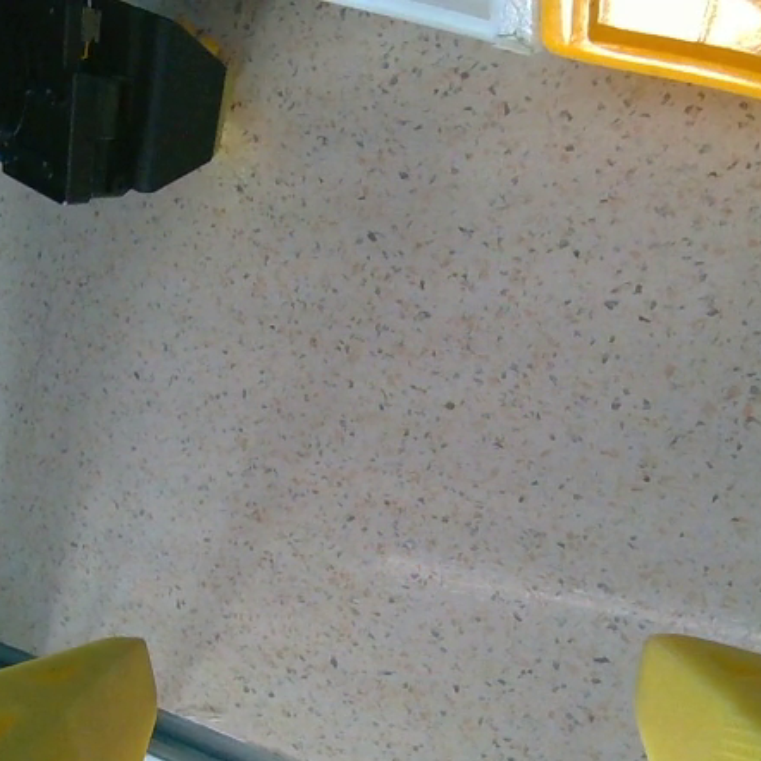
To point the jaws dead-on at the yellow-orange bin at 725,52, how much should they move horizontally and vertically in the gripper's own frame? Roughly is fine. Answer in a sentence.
Move 0.09 m right and 0.08 m up.

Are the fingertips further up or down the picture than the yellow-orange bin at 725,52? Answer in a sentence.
The fingertips are further down in the picture.

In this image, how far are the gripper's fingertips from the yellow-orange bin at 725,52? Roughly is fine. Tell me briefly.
Around 0.17 m to the yellow-orange bin at 725,52.

